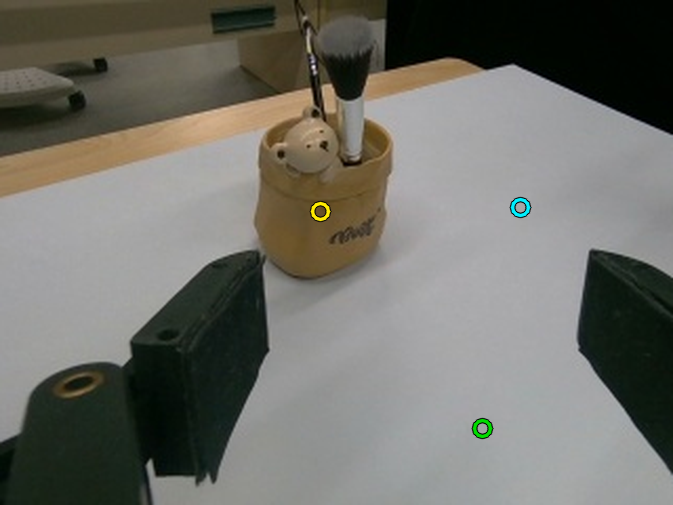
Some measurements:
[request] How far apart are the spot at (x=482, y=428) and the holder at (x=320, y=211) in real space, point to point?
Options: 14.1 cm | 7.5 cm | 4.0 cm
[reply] 14.1 cm
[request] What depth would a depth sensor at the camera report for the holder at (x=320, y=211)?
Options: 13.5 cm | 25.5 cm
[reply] 25.5 cm
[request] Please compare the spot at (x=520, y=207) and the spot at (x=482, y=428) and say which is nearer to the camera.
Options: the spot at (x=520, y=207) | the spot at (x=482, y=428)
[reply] the spot at (x=482, y=428)
